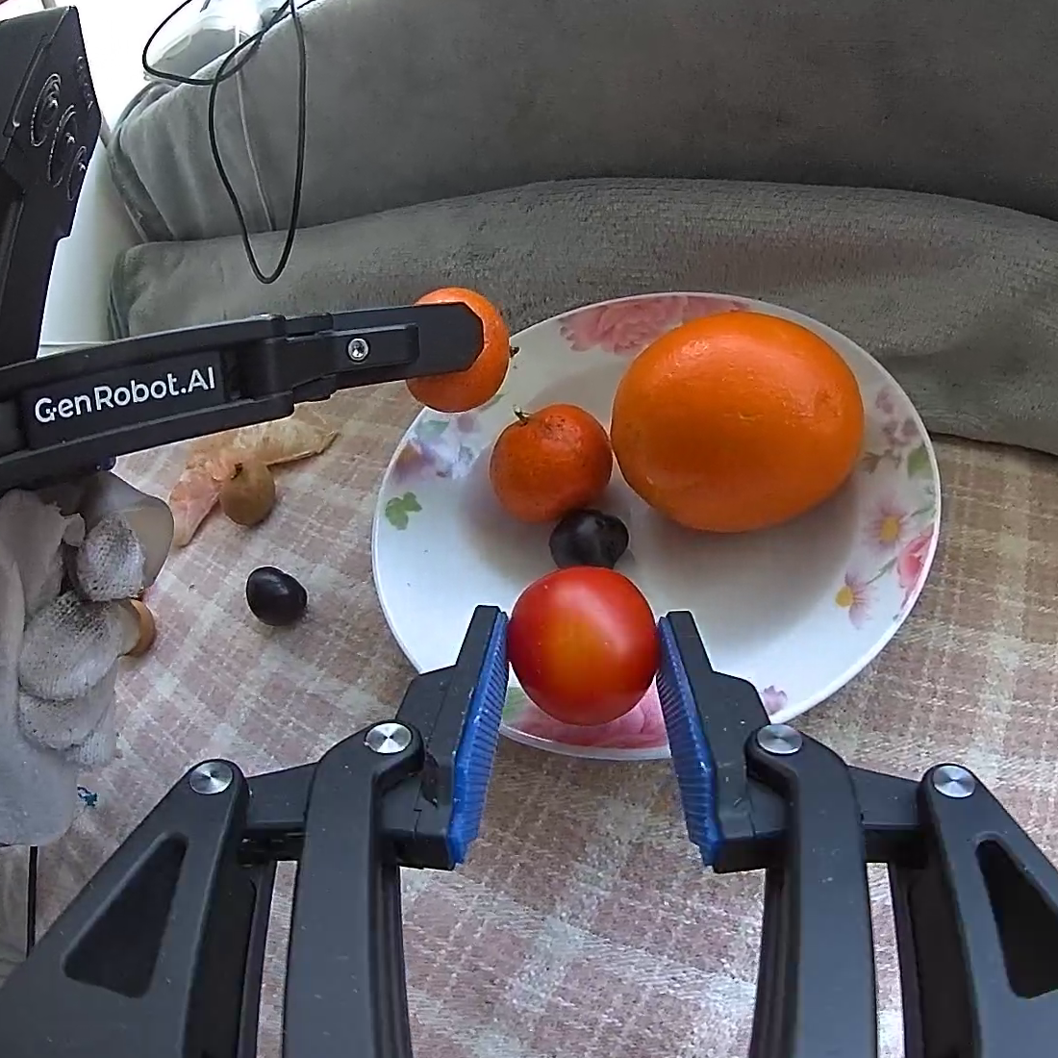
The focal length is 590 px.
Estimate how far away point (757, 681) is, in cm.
13.4
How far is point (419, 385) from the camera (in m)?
0.161
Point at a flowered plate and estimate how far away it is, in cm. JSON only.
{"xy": [793, 609], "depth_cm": 15.3}
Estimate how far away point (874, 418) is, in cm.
17.5
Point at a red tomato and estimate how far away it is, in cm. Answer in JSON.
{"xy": [580, 631], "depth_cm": 10.8}
